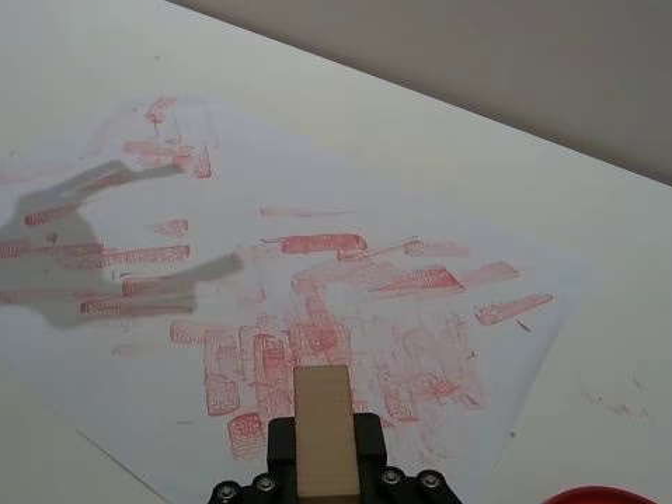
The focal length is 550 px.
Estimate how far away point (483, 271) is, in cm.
26.4
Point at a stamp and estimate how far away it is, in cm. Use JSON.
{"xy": [324, 426], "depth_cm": 15.7}
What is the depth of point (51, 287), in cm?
24.1
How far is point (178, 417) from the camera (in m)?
0.200
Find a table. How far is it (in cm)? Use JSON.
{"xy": [4, 447], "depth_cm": 18.9}
